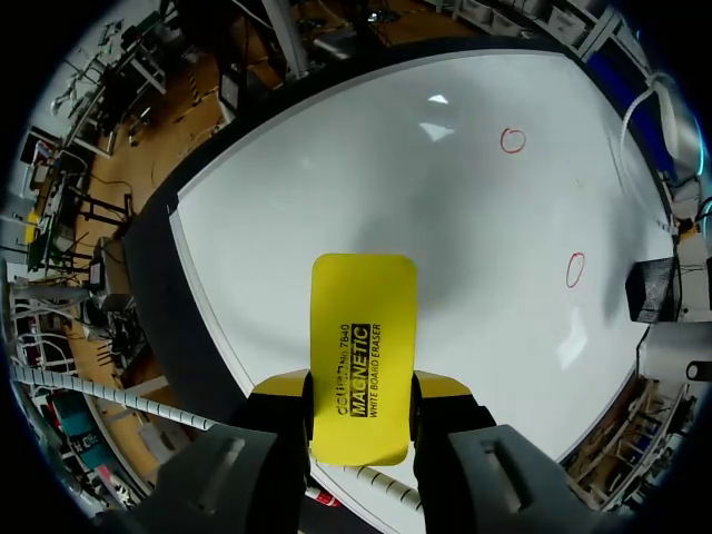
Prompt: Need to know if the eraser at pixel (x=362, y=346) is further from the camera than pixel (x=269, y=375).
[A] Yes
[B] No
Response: B

